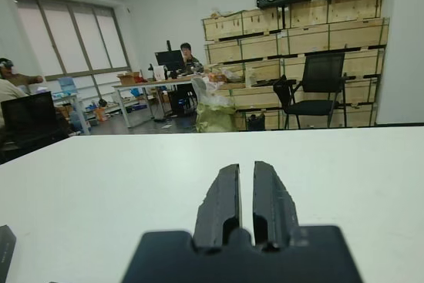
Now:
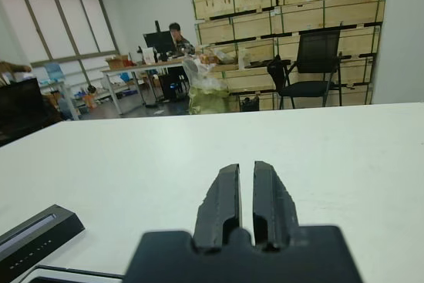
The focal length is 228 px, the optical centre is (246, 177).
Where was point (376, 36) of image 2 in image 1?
[380, 58]
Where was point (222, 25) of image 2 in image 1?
[230, 46]
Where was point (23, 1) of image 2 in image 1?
[41, 18]
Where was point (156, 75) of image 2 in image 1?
[165, 91]
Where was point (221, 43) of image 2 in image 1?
[229, 63]
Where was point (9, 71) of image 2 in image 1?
[24, 83]
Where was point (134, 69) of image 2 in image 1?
[144, 85]
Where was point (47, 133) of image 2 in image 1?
[58, 146]
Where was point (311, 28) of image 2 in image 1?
[317, 50]
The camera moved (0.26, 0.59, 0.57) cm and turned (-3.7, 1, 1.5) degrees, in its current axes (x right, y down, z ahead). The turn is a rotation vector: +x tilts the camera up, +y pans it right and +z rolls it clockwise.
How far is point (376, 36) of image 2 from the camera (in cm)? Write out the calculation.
In image 1: (380, 58)
Lens distortion: small
Corrected for the turn = (380, 58) rotated by (3.7, -1, -1.5) degrees = (376, 36)
Disparity in x = 376 − 376 = 0 px, too small to triangulate
Depth ≈ 222.0 cm
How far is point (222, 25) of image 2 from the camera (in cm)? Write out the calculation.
In image 1: (230, 46)
Lens distortion: small
Corrected for the turn = (230, 46) rotated by (3.7, -1, -1.5) degrees = (221, 26)
Disparity in x = 221 − 222 = -1 px, too small to triangulate
Depth ≈ 282.1 cm
